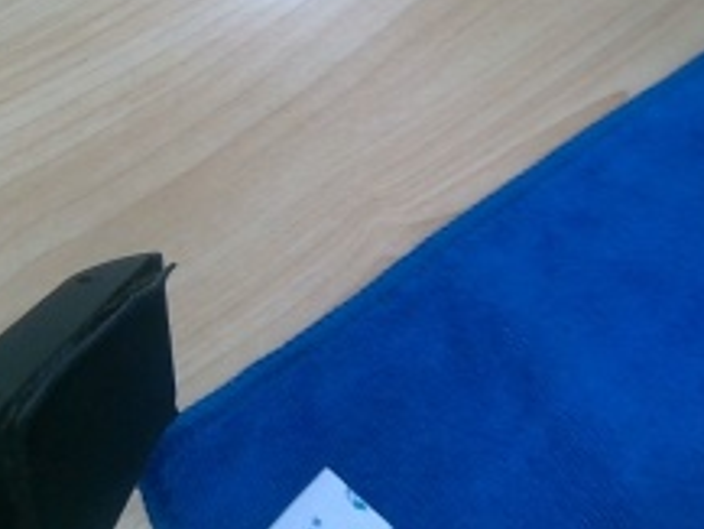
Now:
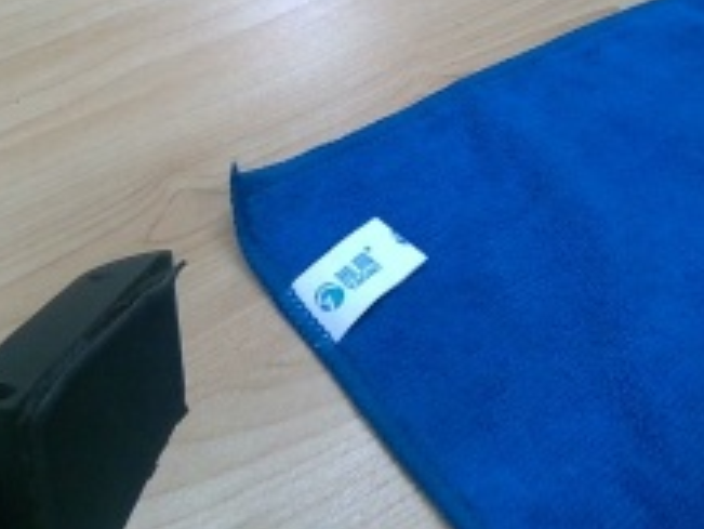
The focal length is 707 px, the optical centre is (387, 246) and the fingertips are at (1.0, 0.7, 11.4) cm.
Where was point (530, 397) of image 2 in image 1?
out of view
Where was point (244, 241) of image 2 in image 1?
out of view
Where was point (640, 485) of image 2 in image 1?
out of view
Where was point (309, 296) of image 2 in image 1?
out of view
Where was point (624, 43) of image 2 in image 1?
[636, 150]
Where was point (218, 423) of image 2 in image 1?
out of view
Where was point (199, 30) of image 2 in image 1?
[109, 193]
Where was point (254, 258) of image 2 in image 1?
out of view
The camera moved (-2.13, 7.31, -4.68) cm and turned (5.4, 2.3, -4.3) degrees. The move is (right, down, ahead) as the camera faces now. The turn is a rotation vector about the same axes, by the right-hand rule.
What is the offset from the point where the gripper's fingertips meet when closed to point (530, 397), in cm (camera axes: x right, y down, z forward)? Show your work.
In image 1: out of view, so can't triangulate
Depth by eye ≈ 18.0 cm
Right of the camera = (x − centre x) × depth ÷ focal length = (530 − 387) × 18.0 ÷ 707 = 3.6 cm
Down from the camera = (y − centre y) × depth ÷ focal length = (397 − 246) × 18.0 ÷ 707 = 3.8 cm
From the fingertips = (right, down, depth) − fingertips = (3.6, 3.8, 18.0) − (1.0, 0.7, 11.4) = (2.6, 3.1, 6.6) cm
Between the fingers? no
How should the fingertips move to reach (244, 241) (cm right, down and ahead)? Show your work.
In image 1: out of view, so can't triangulate
Depth by eye ≈ 19.5 cm
Right of the camera = (x − centre x) × depth ÷ focal length = (244 − 387) × 19.5 ÷ 707 = -3.9 cm
Down from the camera = (y − centre y) × depth ÷ focal length = (241 − 246) × 19.5 ÷ 707 = -0.1 cm
From the fingertips = (right, down, depth) − fingertips = (-3.9, -0.1, 19.5) − (1.0, 0.7, 11.4) = (-4.9, -0.8, 8.1) cm
Between the fingers? no
